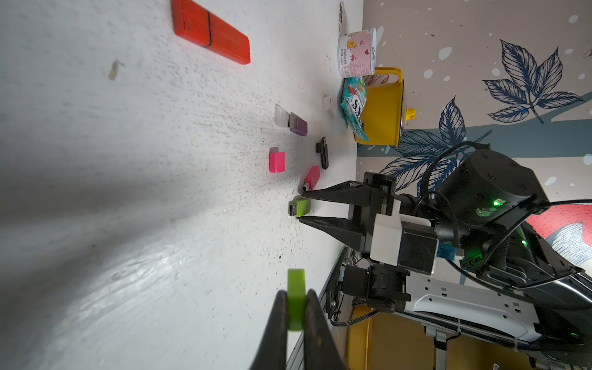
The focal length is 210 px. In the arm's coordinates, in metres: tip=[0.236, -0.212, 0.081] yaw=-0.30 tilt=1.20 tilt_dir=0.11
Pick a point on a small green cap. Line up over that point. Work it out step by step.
Small green cap: at (295, 304)
Going straight down, the gripper lands at: (188, 269)
Gap right in the picture ≈ -0.008 m (measured in the arm's xy plane; from this camera angle, the point appears right of the landing spot)
Gap up in the picture ≈ 0.004 m
Picture right, in the arm's axes = (cos(yaw), sin(yaw)) = (cos(-0.30), sin(-0.30)) = (0.955, -0.296)
Picture up, in the arm's axes = (-sin(yaw), cos(yaw)) = (0.296, 0.955)
Move = gap right × picture right + gap up × picture up = -0.008 × (0.955, -0.296) + 0.004 × (0.296, 0.955) = (-0.006, 0.006) m
New position = tip + move = (0.236, -0.212) + (-0.006, 0.006) = (0.230, -0.206) m
Distance to move = √((-0.006)² + 0.006²) = 0.008 m
Lined up already (within 0.02 m)? 0.008 < 0.02, so yes
